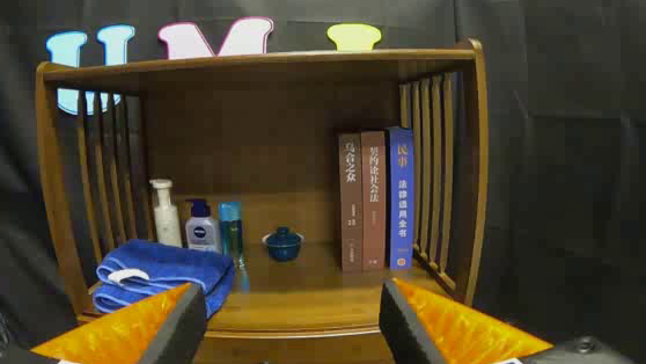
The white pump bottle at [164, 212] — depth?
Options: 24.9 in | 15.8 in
24.9 in
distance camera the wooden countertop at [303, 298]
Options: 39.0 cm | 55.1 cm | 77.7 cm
55.1 cm
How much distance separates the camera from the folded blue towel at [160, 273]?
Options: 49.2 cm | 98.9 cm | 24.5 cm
49.2 cm
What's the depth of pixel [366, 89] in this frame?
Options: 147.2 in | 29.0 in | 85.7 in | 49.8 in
29.0 in
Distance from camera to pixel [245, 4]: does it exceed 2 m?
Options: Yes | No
No
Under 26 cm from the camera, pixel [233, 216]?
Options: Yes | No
No
